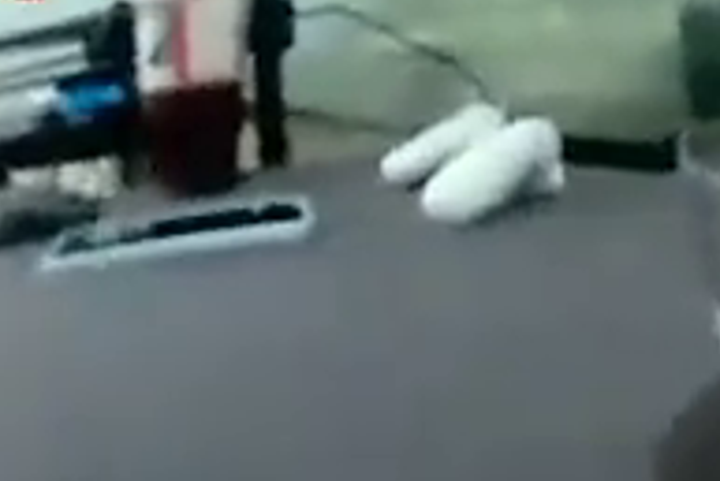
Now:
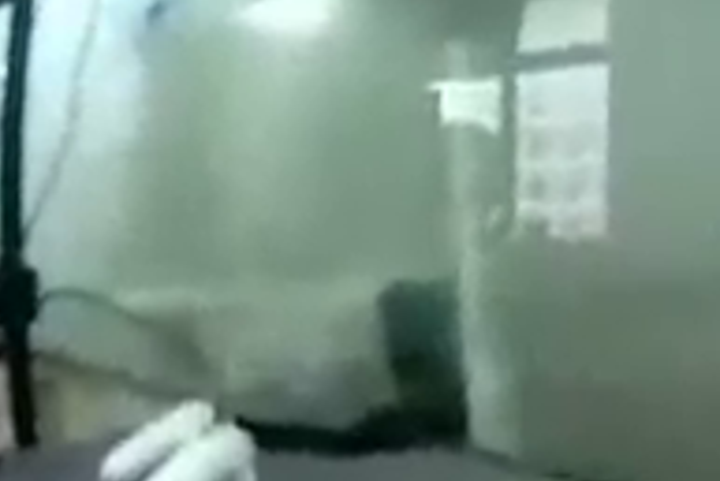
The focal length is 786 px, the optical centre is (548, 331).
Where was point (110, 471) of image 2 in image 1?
[392, 168]
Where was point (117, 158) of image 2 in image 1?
out of view
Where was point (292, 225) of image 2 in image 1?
out of view
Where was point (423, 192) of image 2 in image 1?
out of view
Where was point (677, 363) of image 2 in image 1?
out of view
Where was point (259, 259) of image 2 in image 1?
out of view
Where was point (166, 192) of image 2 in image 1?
out of view
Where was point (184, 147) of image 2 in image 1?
out of view
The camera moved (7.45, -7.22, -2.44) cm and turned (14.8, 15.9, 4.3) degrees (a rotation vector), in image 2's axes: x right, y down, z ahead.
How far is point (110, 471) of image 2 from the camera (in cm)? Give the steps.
Same point in image 1: (392, 168)
Lens distortion: too large to triangulate
Depth by eye ≈ 53.2 cm
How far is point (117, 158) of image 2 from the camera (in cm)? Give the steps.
Same point in image 1: out of view, so can't triangulate
Depth by eye ≈ 108.9 cm
